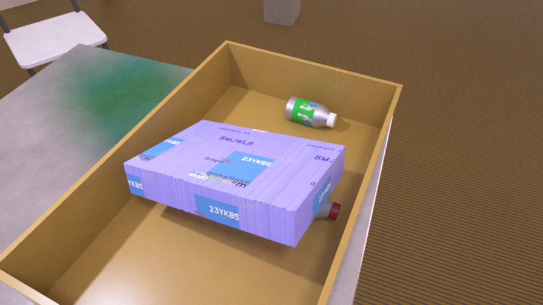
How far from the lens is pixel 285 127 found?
773 millimetres

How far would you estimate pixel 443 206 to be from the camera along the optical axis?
5.548 ft

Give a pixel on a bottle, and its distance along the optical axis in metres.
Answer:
(309,113), 0.739 metres

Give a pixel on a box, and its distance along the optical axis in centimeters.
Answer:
(240, 177), 49.7 centimeters

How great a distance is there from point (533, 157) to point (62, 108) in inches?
86.65

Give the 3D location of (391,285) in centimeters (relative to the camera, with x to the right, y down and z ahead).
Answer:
(49.5, 54.7, 143.4)

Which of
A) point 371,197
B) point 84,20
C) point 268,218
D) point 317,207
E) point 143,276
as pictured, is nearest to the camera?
point 268,218

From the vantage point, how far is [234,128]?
65.9 cm

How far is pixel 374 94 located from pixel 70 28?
189.6cm

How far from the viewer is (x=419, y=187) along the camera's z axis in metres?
1.767

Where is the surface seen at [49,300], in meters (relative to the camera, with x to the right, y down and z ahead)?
(-0.261, 0.174, 0.410)

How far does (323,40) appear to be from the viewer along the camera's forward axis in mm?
2719

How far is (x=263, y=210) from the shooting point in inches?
17.47

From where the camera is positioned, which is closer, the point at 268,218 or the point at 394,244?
the point at 268,218

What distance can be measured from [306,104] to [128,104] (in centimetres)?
42.5

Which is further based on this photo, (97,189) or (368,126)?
(368,126)

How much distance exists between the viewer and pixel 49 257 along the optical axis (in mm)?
513

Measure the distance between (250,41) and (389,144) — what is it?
1.387 metres

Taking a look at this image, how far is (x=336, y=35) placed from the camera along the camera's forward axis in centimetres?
276.6
